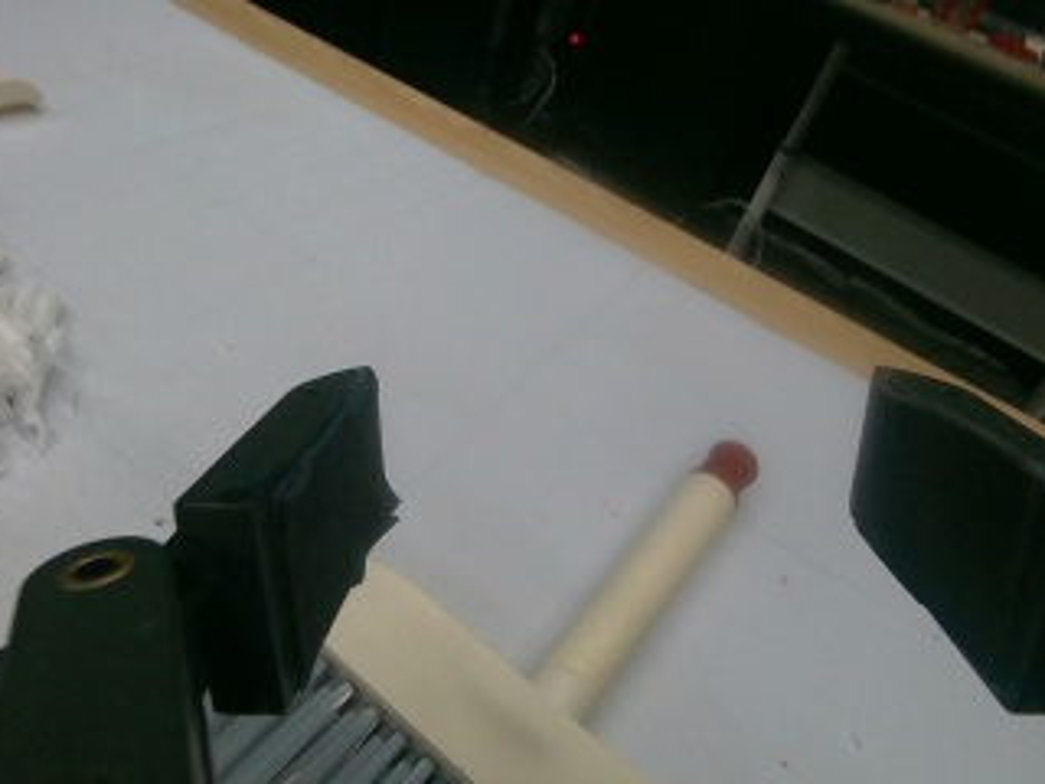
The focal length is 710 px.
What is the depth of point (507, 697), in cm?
19.1
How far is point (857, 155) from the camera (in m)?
1.491
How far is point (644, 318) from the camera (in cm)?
38.0
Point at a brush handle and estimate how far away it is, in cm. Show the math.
Position in the image: (609, 628)
Opposite edges: (627, 559), (674, 594)
Span in pixels = √((674 - 627)² + (594 - 559)²) = 59 px
Actual span ≈ 2.1 cm
Distance from the camera = focal length · actual span / span in pixels = 710 · 2.1 / 59 = 25.3 cm
